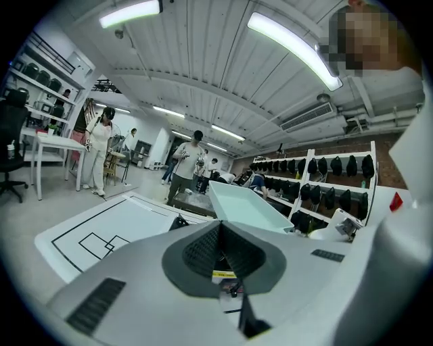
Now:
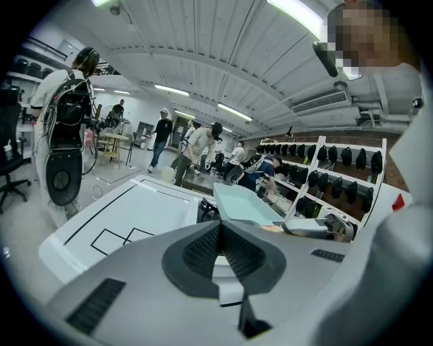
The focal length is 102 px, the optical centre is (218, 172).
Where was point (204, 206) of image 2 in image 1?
[179, 221]
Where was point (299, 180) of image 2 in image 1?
[292, 195]
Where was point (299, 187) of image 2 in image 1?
[292, 202]
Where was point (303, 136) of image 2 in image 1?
[294, 151]
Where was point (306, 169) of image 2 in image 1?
[298, 183]
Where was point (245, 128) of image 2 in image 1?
[239, 147]
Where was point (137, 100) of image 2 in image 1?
[136, 119]
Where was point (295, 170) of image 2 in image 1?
[287, 185]
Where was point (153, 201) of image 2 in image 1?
[137, 215]
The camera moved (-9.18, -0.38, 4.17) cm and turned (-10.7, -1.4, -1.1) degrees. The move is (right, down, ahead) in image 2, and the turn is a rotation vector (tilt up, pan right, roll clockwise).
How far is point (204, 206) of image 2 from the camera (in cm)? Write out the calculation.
In image 1: (179, 221)
Lens distortion: too large to triangulate
Depth by eye ≈ 35.8 cm
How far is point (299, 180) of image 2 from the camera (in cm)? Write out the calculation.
In image 1: (292, 195)
Lens distortion: too large to triangulate
Depth by eye ≈ 144.0 cm
